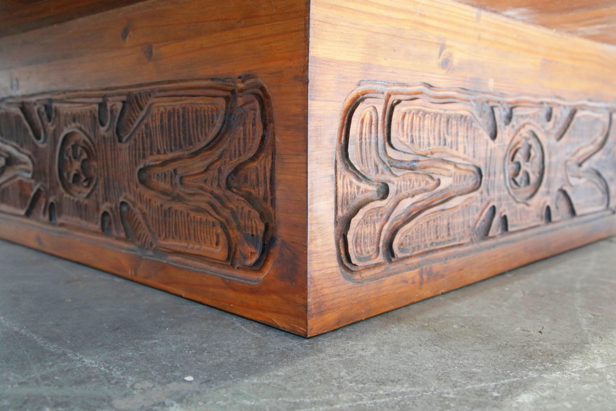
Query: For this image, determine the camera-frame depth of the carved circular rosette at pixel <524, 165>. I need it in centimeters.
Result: That's 87.4cm.
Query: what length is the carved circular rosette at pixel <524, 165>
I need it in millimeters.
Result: 80mm.
